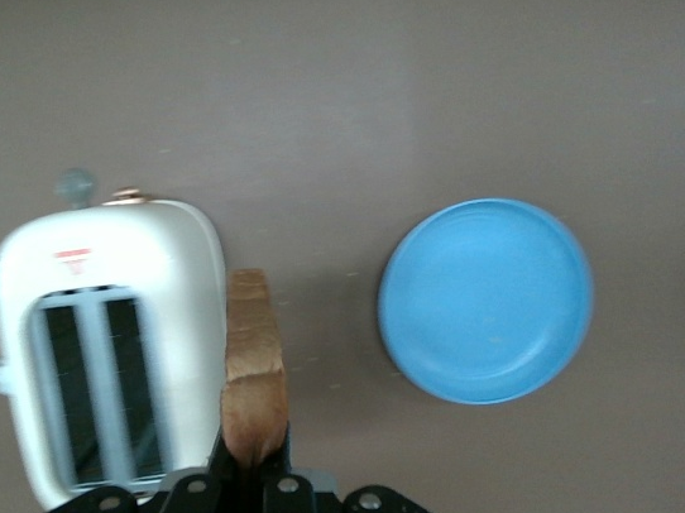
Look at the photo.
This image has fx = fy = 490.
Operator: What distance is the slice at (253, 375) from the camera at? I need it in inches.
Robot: 5.8
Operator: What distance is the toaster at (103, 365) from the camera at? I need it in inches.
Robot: 13.0
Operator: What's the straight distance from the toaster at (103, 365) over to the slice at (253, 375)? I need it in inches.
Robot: 8.6
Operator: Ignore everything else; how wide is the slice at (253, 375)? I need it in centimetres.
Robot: 1.8
